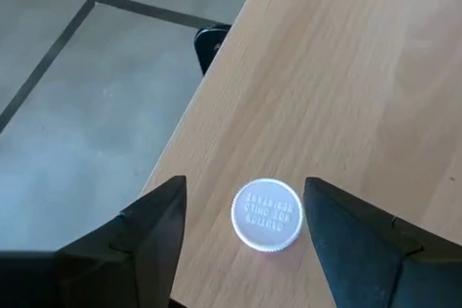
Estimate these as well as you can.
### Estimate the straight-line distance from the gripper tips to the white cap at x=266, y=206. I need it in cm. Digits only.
1.0

